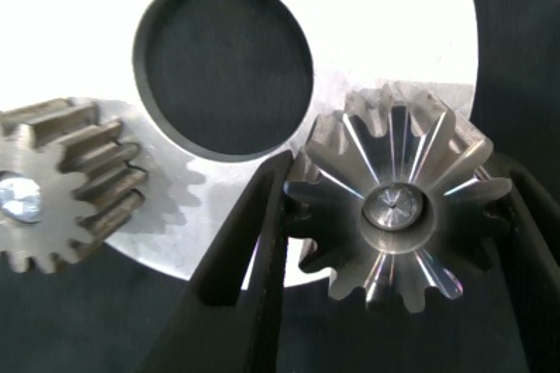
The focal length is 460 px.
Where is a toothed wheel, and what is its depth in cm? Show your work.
Location: (40, 180)
Edge pixels: (18, 108), (61, 266)
Size in the image = √((61 − 18)² + (266 − 108)²) = 164 px
Physical size ≈ 4.1 cm
Depth = focal length × physical size / size in the image = 460 × 4.1 / 164 = 11.5 cm
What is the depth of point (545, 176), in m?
0.135
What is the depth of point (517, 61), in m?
0.125
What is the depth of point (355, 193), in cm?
9.6
